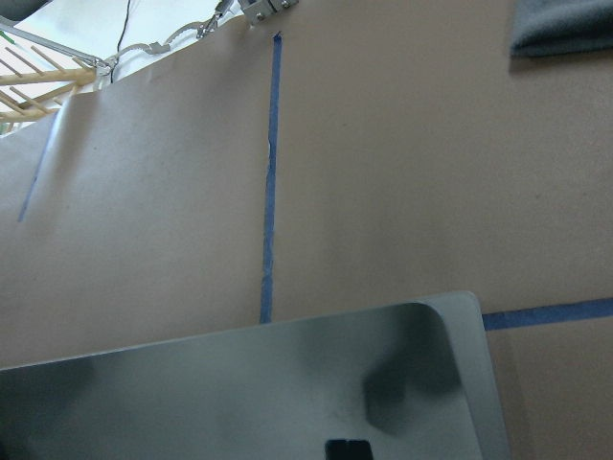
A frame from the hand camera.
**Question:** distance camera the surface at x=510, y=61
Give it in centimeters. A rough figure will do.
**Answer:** Approximately 34 cm.

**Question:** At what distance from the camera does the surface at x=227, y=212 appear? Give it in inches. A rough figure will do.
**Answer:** Around 16 in.

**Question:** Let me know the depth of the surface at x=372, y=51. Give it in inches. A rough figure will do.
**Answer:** Roughly 16 in from the viewpoint.

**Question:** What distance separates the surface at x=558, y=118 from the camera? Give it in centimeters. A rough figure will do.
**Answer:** I'd say 30 cm.

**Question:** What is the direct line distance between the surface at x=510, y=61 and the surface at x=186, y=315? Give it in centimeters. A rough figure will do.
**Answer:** Approximately 33 cm.

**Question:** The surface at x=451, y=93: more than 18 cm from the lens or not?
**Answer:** Yes.

